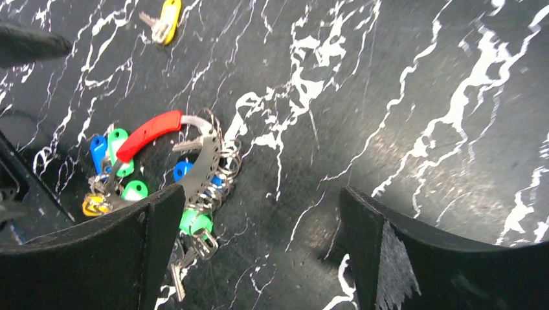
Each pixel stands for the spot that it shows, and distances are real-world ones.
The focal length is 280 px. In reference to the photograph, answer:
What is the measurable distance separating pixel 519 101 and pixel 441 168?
5.9 cm

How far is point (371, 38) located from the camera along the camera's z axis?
203 mm

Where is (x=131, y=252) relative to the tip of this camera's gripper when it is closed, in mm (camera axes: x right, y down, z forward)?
(-38, 13, -60)

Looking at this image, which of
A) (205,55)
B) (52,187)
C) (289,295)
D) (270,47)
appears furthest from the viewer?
(52,187)

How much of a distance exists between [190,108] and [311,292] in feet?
0.60

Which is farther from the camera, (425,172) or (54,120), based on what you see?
(54,120)

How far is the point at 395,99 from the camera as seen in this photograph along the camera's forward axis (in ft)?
0.63

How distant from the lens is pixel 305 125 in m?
0.21

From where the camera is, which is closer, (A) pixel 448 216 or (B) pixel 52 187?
(A) pixel 448 216

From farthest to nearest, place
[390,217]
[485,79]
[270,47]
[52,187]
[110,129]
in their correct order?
[52,187], [110,129], [270,47], [485,79], [390,217]

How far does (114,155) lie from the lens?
0.27 meters

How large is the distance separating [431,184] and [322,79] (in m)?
0.11

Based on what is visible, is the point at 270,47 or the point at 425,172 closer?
the point at 425,172

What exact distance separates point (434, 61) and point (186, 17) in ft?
0.72

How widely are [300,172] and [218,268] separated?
0.10 meters

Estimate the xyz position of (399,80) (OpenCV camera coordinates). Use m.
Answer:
(0.086, -0.054, 0.194)

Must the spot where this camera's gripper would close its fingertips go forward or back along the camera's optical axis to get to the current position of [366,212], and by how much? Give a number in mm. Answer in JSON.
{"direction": "back", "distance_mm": 47}

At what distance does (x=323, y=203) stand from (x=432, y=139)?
3.33 inches

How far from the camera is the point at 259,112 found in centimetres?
22.9

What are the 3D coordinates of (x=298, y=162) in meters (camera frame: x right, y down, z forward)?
(0.018, 0.003, 0.214)

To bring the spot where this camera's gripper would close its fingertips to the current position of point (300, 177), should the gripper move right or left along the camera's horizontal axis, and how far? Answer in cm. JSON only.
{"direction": "right", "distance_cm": 2.7}

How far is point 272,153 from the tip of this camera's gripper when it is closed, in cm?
7.6

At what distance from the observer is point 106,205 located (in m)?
0.27

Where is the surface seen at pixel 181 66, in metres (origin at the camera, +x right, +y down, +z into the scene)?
(-0.088, -0.086, 0.263)

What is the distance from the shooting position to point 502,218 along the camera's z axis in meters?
0.17

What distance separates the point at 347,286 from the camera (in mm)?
193

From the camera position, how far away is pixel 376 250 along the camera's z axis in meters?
0.09
